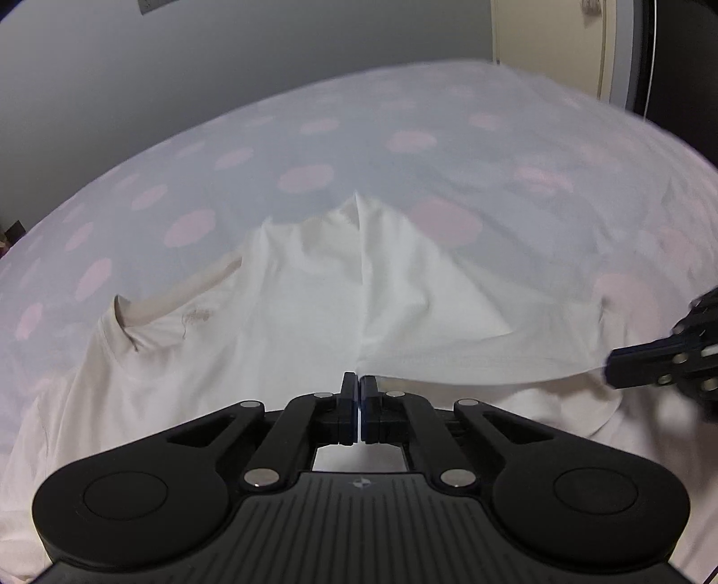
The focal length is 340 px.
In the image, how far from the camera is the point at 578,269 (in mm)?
243

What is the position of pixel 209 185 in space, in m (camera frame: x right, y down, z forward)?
(-0.206, -0.156, 0.396)

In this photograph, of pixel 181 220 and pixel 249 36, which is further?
pixel 249 36

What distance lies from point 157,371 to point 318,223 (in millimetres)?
190

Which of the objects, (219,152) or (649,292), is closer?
(649,292)

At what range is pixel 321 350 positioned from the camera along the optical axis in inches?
8.38

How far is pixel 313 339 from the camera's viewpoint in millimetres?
219

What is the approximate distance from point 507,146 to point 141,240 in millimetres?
485

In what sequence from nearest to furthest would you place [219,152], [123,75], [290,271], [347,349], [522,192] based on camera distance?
1. [347,349]
2. [290,271]
3. [522,192]
4. [219,152]
5. [123,75]

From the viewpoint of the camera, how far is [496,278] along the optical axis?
24.4 centimetres

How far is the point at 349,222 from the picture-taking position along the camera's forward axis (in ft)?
0.975

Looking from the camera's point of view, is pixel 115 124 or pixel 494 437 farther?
pixel 115 124

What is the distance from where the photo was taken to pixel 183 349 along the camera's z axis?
0.731 feet

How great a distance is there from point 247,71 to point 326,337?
63.84 inches

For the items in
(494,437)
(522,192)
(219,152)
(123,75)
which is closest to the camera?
(494,437)

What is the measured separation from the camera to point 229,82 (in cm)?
125.3

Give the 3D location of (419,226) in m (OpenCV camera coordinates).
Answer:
(0.050, -0.067, 0.291)

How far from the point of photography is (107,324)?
0.805ft

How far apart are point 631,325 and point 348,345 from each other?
216mm

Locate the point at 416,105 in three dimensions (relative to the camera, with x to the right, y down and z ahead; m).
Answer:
(0.094, -0.351, 0.522)

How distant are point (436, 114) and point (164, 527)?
585mm

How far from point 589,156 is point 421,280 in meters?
0.362

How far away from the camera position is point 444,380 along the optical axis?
183mm
